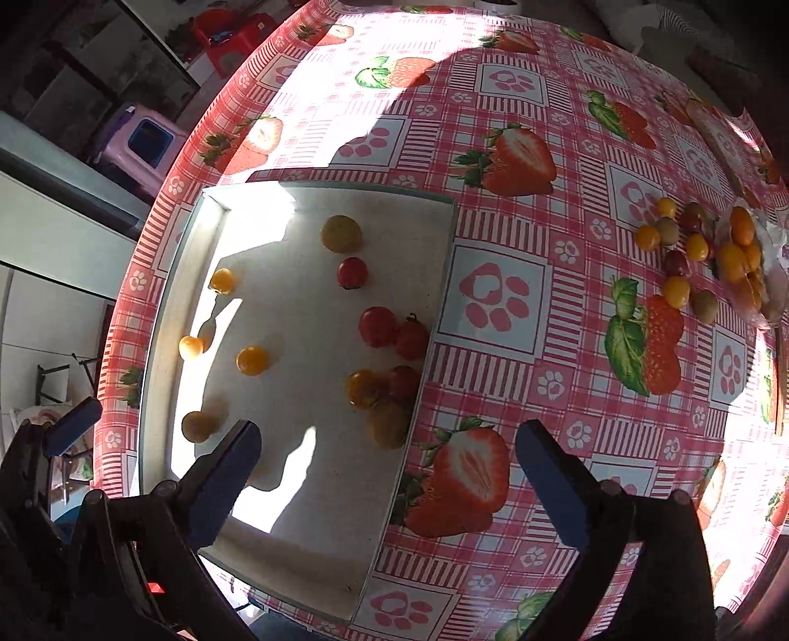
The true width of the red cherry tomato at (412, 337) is 1.8 cm.
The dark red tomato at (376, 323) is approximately 2.3 cm in width.
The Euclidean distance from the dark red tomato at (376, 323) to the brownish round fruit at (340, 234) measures 6.5 cm.
